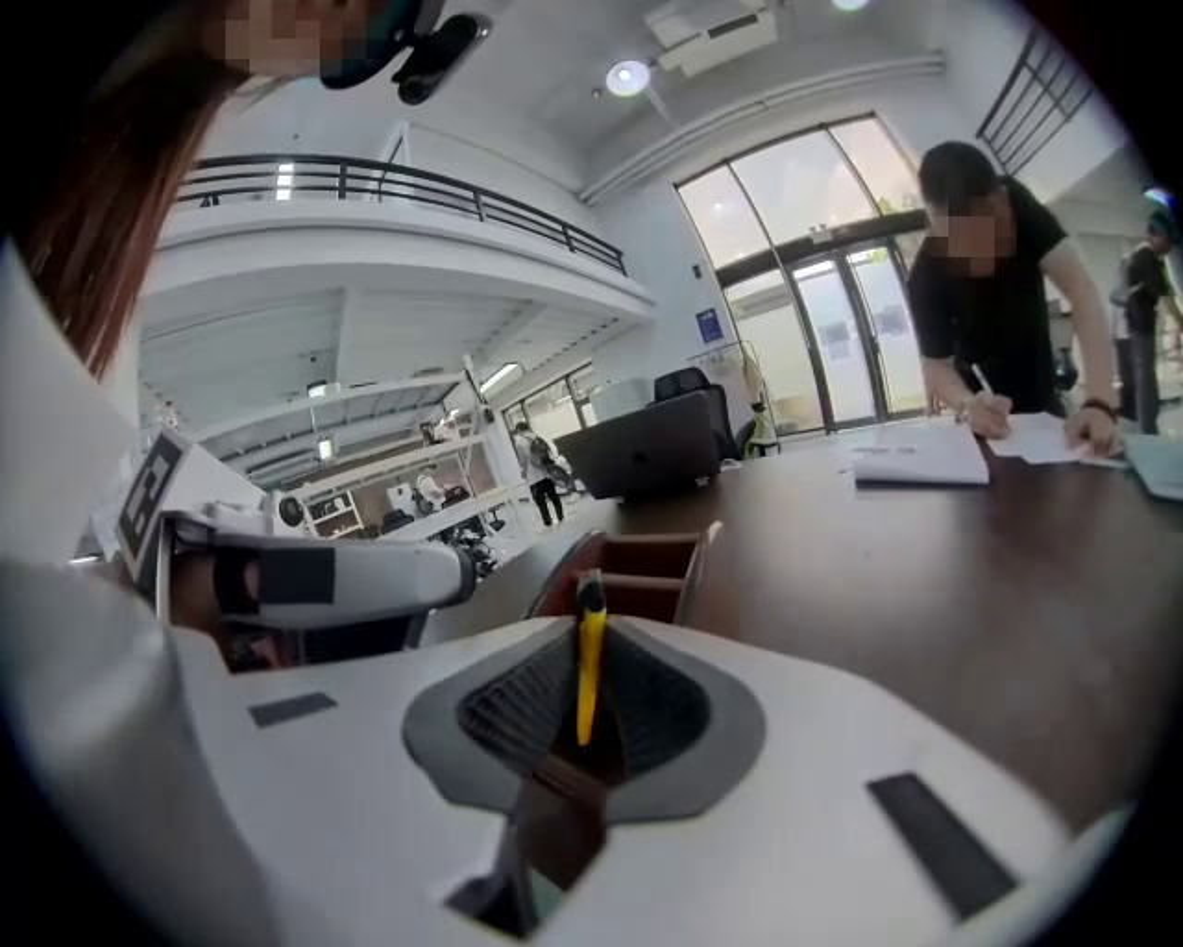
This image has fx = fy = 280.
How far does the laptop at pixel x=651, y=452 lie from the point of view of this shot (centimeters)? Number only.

53.4

